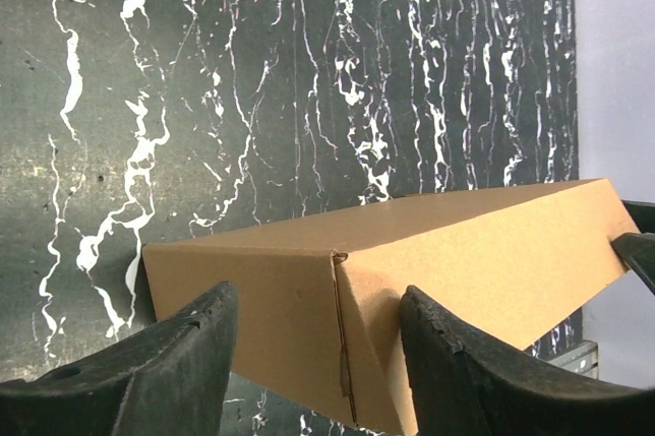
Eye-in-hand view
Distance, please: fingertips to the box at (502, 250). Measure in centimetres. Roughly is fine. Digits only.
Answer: 9
